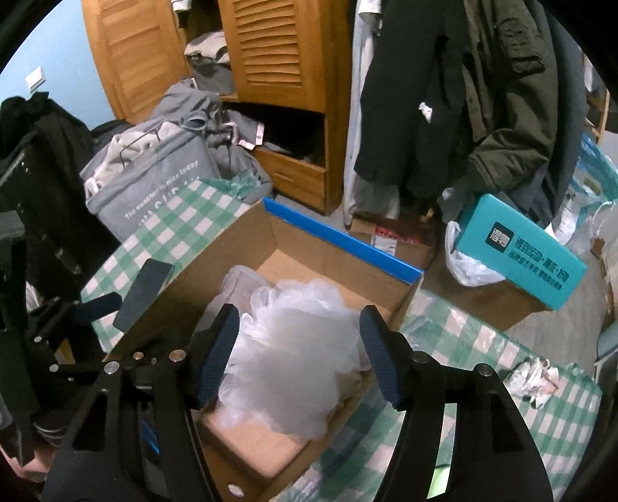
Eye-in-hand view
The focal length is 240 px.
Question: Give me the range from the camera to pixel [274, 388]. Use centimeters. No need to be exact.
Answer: 16 centimeters.

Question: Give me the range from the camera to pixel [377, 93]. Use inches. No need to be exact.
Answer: It's roughly 15 inches from the lens.

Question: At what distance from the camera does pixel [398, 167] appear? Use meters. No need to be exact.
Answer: 0.47 meters.

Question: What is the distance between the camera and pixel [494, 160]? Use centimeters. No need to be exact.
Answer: Around 29 centimeters.

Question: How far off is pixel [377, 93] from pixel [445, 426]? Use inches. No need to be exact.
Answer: ~23 inches

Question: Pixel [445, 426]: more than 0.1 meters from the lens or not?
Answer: yes

